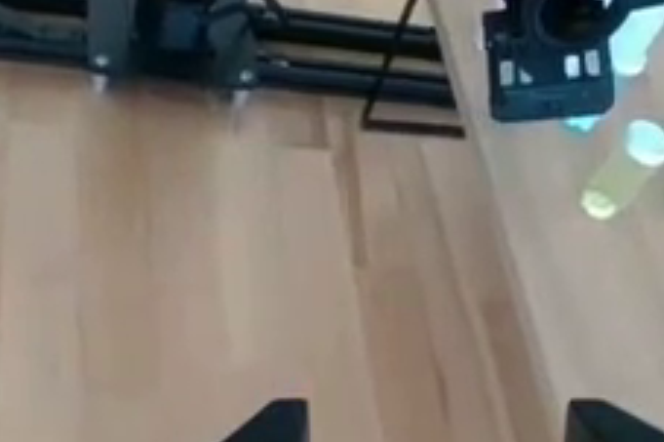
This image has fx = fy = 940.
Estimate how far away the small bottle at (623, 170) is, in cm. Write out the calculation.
Actual size ~ 6.4 cm
Opposite edges: (586, 212), (660, 129)
Size in pixels = sqrt((660 - 586)**2 + (212 - 129)**2) = 111 px
Depth = focal length * actual size / size in pixels = 940 * 6.4 / 111 = 54.2 cm
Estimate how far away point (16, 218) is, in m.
0.618
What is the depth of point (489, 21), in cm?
46.1
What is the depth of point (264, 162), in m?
0.708
